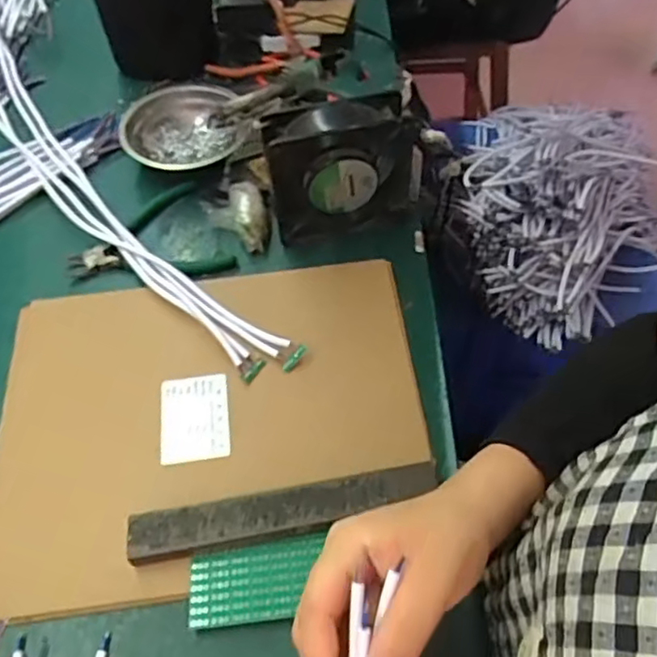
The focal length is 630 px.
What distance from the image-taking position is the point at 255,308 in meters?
0.527

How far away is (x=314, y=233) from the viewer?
0.584 metres

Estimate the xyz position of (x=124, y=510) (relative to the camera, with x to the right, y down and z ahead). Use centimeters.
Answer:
(-14.4, 12.9, 44.8)

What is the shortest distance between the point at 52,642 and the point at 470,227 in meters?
0.688

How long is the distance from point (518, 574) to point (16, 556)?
1.073ft

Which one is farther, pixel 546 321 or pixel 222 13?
pixel 546 321

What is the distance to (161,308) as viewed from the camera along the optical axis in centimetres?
53.0

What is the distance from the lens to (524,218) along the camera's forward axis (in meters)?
0.827

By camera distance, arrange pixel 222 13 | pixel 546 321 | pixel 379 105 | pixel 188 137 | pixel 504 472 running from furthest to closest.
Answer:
pixel 546 321
pixel 222 13
pixel 188 137
pixel 379 105
pixel 504 472

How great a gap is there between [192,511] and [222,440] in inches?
2.48

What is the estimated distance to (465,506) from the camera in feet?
1.079

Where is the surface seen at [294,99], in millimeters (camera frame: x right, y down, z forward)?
(-36, -243, 673)

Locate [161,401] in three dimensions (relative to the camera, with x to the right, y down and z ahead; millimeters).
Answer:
(-130, 57, 493)

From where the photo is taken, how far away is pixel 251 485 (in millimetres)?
454

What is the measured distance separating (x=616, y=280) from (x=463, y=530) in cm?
71.0

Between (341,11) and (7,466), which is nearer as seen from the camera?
(7,466)

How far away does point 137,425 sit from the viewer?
485 mm

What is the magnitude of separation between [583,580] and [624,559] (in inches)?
0.79

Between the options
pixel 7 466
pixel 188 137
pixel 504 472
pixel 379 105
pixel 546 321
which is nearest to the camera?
pixel 504 472

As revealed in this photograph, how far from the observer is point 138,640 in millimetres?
398

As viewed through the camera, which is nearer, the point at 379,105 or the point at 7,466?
the point at 7,466

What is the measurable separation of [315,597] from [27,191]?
0.514 meters

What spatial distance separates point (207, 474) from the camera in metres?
0.460
